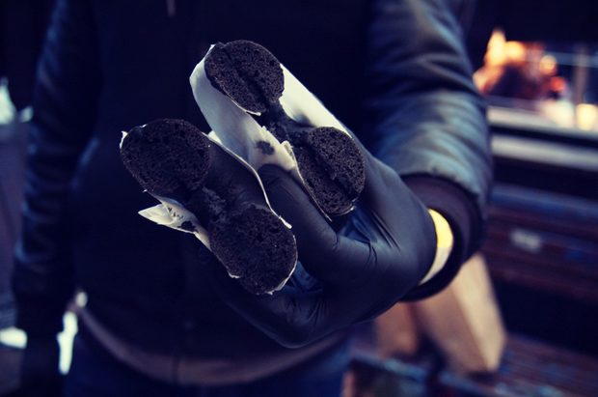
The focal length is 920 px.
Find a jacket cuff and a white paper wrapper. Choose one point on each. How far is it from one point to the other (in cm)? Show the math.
Jacket cuff: at (457, 222), depth ≈ 64.3 cm
White paper wrapper: at (191, 222), depth ≈ 50.7 cm
Gap in the image plane ≈ 17.1 cm
Depth gap = 64.3 - 50.7 = 13.6 cm
Total distance = √(gap in the image plane² + depth gap²) = √(17.1² + 13.6²) = 21.8 cm
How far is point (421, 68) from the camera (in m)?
0.718
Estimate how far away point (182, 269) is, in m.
0.779
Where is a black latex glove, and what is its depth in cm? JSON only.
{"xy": [339, 258], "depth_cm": 52.5}
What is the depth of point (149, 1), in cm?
78.6
